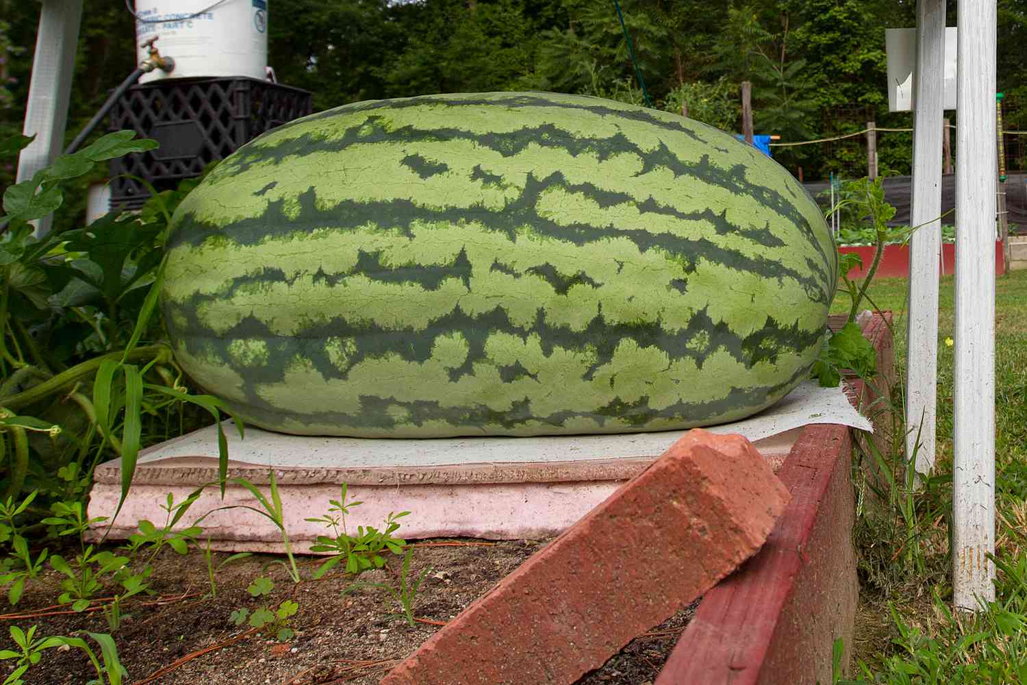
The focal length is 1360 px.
The estimated length of the giant watermelon is 0.7 m.
Based on the photo, the length of the black plastic milk crate is estimated at 0.3 m.
The black plastic milk crate located at column 194, row 127 lies at a distance from the giant watermelon located at column 497, row 272 of about 1.0 m.
